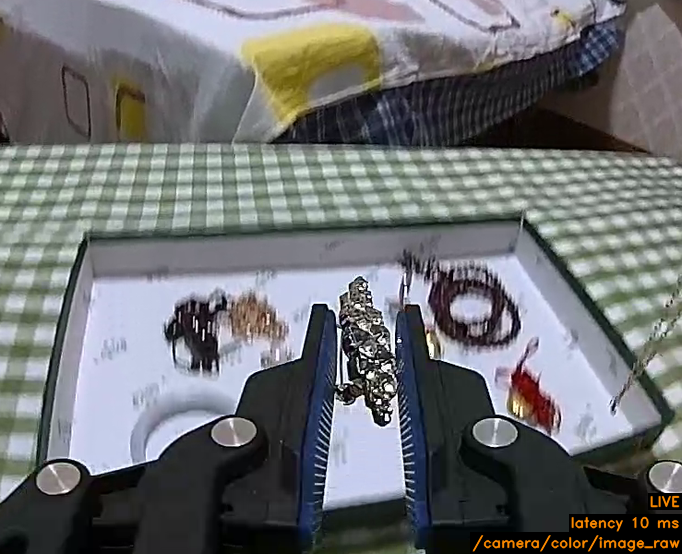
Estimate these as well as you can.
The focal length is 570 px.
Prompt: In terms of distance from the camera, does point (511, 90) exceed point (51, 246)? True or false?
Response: True

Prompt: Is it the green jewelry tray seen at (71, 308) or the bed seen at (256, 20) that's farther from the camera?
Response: The bed

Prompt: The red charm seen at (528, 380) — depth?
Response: 0.331 meters

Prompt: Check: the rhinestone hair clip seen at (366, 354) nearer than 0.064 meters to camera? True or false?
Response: False

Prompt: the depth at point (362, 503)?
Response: 0.237 meters

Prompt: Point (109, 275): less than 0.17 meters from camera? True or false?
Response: False

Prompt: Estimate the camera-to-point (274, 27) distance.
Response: 0.654 meters

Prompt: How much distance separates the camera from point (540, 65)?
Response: 1.181 meters

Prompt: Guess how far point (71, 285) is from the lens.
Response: 0.328 meters

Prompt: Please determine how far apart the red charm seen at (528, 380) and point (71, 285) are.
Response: 0.285 meters

